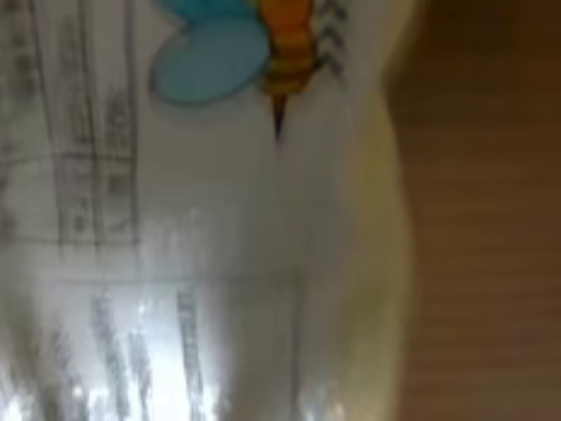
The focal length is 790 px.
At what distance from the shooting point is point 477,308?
0.465ft

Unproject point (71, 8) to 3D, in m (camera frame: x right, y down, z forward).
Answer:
(-0.026, -0.025, 0.096)

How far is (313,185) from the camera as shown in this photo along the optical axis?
0.118 metres

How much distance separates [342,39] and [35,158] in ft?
0.143

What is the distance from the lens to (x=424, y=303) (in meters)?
0.138

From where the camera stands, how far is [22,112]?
100 millimetres

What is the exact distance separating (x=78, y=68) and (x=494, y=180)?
0.216ft

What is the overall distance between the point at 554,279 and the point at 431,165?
35mm

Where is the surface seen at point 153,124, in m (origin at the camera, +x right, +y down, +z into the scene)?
(-0.017, -0.012, 0.106)

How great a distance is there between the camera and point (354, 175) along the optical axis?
0.121 meters

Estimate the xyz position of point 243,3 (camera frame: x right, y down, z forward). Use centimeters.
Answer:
(-0.5, -2.6, 10.2)

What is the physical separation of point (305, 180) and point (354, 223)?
12mm

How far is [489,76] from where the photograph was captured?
0.120 m

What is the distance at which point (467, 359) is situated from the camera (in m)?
0.148

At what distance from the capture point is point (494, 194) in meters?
0.131

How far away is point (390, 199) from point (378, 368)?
34mm

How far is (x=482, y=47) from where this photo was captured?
0.384ft
